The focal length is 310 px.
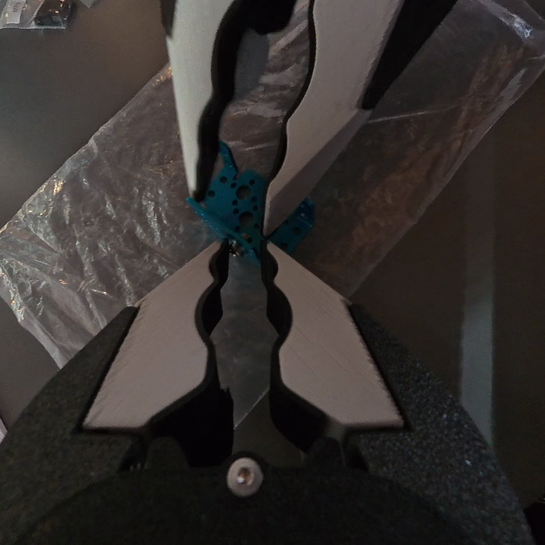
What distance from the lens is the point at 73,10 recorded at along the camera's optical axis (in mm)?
213

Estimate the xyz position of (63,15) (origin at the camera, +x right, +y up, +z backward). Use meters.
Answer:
(-0.147, 0.179, -0.208)

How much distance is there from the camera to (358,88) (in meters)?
0.099

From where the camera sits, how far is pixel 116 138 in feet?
0.600

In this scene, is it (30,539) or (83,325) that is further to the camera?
(83,325)

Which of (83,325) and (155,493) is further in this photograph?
(83,325)

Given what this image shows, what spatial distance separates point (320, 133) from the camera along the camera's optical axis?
0.356 feet

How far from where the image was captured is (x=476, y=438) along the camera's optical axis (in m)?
0.065

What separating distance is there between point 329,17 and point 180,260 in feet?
0.380

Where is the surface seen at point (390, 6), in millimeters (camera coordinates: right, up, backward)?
(31, 72, -88)

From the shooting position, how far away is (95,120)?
0.188 meters

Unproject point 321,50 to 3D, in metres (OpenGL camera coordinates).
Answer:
(0.014, 0.068, -0.098)

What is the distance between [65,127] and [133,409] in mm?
200

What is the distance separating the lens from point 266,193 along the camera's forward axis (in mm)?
126

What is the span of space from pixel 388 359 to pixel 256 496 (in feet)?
0.148

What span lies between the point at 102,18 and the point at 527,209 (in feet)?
0.923

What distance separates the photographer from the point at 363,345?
8.3 centimetres

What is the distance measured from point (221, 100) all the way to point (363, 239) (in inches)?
3.50

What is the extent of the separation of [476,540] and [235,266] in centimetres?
12.6

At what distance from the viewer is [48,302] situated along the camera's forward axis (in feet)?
0.525
